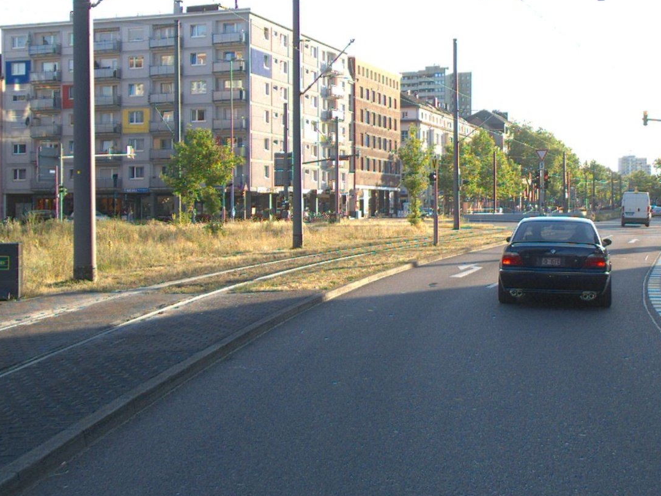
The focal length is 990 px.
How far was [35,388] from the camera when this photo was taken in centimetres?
860

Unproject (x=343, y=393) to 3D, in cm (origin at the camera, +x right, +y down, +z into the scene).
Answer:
(11, 116, 831)

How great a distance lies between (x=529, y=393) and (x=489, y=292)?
10.1 metres

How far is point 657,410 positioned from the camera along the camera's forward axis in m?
7.66

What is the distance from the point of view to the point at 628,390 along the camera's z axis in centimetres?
851

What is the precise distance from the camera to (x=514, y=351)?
10.9 meters

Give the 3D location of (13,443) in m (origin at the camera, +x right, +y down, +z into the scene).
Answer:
(-1.93, 1.14, 6.23)

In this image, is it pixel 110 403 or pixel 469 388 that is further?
pixel 469 388

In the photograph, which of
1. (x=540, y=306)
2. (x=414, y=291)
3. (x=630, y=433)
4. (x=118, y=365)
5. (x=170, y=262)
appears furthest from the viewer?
(x=170, y=262)

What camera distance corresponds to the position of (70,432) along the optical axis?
6394 mm

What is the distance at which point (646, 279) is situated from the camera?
73.2 ft

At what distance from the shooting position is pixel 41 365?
9959 millimetres

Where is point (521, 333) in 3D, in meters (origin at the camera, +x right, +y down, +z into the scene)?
(2.37, 1.02, 12.19)

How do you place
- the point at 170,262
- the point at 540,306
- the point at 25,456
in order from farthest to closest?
the point at 170,262
the point at 540,306
the point at 25,456

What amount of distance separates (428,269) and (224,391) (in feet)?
54.1

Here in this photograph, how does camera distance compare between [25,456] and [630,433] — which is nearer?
[25,456]

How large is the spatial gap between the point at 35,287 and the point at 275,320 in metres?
6.37

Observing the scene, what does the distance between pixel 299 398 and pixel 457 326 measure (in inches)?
214

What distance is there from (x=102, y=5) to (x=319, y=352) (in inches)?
456

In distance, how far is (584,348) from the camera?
11118mm

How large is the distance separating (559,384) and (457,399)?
1267mm

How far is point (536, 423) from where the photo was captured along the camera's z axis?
7213mm
